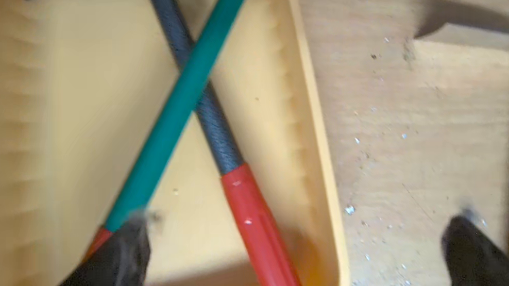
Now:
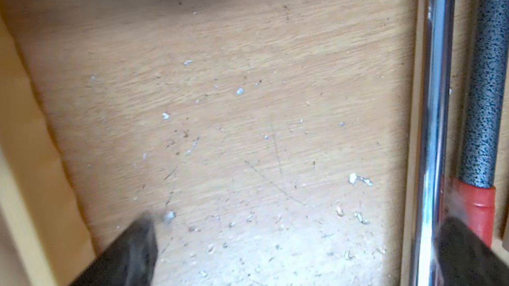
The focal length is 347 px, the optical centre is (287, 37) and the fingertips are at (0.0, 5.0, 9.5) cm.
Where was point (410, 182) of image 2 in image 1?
out of view
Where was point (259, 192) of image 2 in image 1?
[410, 209]
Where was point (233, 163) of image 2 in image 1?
[395, 183]
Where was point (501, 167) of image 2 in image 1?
out of view
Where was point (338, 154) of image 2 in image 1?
[464, 195]
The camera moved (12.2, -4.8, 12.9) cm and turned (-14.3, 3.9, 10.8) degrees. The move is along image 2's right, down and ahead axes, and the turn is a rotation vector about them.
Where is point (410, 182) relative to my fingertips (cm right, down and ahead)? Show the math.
Match in image 1: out of view, so can't triangulate
Depth by eye ~ 21.2 cm
Right of the camera ~ 7.5 cm
Down from the camera ~ 8.2 cm
Offset = (right, down, depth) - fingertips = (7.5, 8.2, 21.2) - (0.0, 5.0, 9.5) = (7.5, 3.2, 11.7) cm
If I closed now, would that point be between the fingertips? no
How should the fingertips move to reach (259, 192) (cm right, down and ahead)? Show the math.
Match in image 1: (410, 209)
Lens distortion: small
With the camera's turn undone = (410, 209) rotated by (14.3, -3.9, -10.8) degrees = (395, 88)
Disparity in x = 395 - 259 = 136 px
Pixels from centre = 395 - 287 = 108 px
Depth = (focal length * move right - pixels from centre * move ahead) / disparity = (347 * 12.2 - 108 * 12.9) / 136 = (4233.4 - 1393.2) / 136 = 2840.2 / 136 = 20.9 cm
Right of the camera ~ -1.7 cm
Down from the camera ~ 8.8 cm
Offset = (right, down, depth) - fingertips = (-1.7, 8.8, 20.9) - (0.0, 5.0, 9.5) = (-1.7, 3.8, 11.4) cm
If I closed now, would that point be between the fingertips? no
